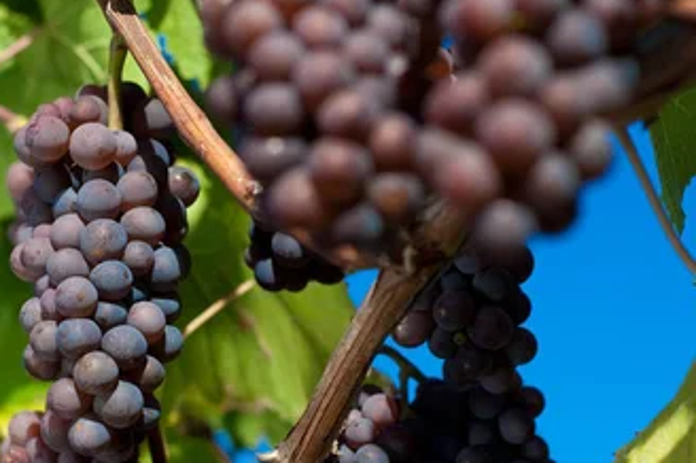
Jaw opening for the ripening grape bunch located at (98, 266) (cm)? ~4.5 cm.
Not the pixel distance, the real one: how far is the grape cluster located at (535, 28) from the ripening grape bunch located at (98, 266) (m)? ~0.180 m.
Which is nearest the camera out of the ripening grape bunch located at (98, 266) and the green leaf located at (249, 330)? The ripening grape bunch.
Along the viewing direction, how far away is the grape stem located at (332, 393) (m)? ~0.503 m.
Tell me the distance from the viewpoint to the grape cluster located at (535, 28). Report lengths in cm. ~38.3 cm.
